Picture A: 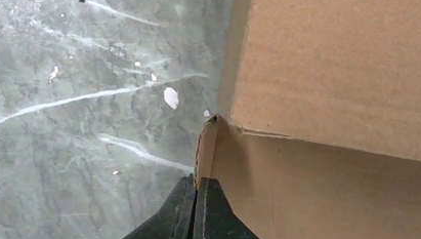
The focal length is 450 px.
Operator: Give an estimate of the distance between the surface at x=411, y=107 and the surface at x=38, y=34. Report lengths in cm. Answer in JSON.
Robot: {"estimate_cm": 13.5}
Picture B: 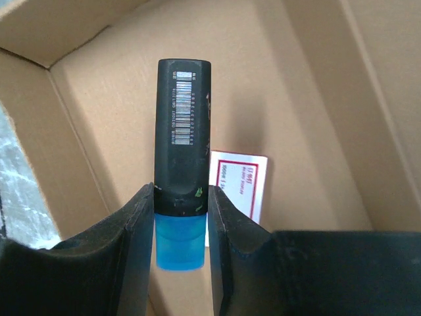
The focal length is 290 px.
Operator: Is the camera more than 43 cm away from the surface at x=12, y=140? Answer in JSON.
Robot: {"estimate": false}
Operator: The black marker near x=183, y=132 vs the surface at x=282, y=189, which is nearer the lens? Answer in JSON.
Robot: {"estimate": "black marker near x=183, y=132"}
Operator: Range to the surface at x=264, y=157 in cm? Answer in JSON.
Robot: {"estimate_cm": 19.9}
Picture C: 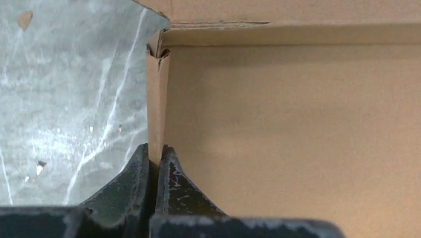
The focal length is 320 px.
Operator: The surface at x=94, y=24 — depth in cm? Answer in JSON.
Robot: {"estimate_cm": 19.8}
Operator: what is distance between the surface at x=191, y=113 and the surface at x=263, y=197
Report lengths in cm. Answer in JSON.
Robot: {"estimate_cm": 7.6}
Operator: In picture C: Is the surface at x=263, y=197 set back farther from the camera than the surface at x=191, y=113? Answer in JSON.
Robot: {"estimate": true}
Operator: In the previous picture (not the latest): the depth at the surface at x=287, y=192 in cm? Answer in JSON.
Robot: {"estimate_cm": 20.3}
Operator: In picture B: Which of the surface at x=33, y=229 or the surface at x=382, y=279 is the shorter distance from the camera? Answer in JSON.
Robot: {"estimate": "surface at x=382, y=279"}
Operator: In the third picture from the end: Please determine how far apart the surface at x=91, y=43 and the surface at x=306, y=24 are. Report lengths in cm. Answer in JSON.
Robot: {"estimate_cm": 9.4}
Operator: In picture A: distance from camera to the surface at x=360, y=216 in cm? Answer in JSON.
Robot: {"estimate_cm": 18.3}
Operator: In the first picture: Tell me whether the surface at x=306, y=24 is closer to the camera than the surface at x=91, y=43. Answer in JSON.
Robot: {"estimate": true}
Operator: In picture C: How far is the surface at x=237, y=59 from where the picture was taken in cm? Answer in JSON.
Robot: {"estimate_cm": 18.2}
